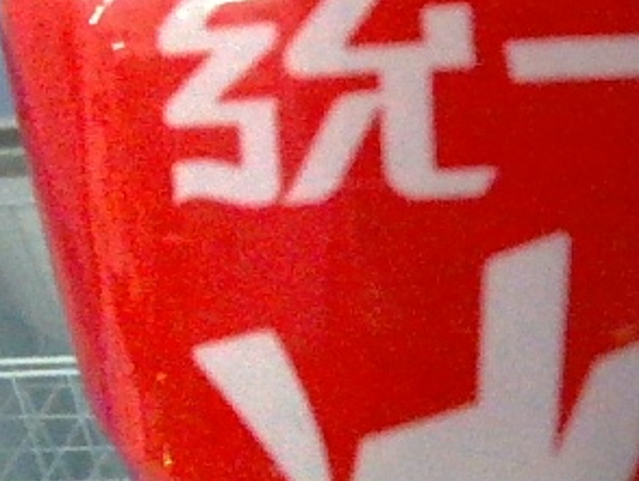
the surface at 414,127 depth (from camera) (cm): 5.6
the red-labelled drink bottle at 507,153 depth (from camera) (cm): 5.6
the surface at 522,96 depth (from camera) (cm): 5.6
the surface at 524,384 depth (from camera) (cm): 6.0
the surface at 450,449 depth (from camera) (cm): 6.1
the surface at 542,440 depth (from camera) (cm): 6.2
